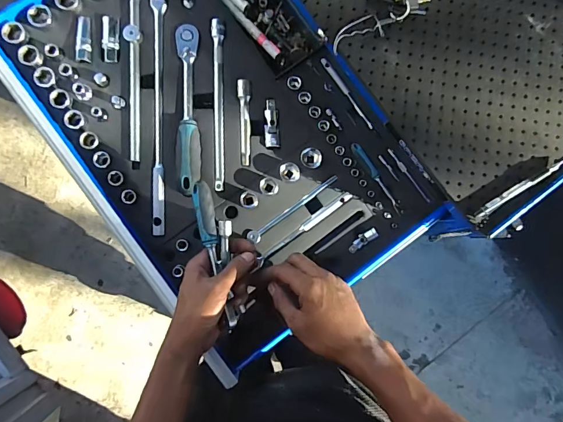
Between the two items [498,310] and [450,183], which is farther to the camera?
[498,310]

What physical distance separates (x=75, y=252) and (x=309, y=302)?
1174 mm

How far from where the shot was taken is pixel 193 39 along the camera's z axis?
56.7 centimetres

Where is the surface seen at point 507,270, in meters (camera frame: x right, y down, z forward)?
(0.855, 0.225, 1.445)

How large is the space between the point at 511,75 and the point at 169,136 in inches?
18.66

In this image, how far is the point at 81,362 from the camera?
1.438 meters

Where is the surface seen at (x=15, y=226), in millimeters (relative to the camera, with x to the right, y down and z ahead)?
(-982, 59, 1447)

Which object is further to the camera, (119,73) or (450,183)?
(119,73)

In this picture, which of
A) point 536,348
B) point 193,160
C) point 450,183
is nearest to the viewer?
point 450,183

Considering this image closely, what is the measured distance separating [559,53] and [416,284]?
3.504ft

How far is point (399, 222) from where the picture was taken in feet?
1.866

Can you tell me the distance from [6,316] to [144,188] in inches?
12.41

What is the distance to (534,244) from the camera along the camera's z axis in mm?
1420

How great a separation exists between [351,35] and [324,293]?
0.355m

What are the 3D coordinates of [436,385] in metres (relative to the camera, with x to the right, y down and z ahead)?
(0.587, 0.657, 1.444)

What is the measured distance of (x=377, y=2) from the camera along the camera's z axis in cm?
49.9

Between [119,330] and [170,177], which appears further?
[119,330]

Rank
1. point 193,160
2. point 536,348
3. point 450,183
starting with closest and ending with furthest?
point 450,183
point 193,160
point 536,348

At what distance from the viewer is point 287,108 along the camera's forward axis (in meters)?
0.567

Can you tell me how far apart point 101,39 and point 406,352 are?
1.380 m

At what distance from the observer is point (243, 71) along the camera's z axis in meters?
0.571

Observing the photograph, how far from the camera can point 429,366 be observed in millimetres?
1450

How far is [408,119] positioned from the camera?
495 millimetres
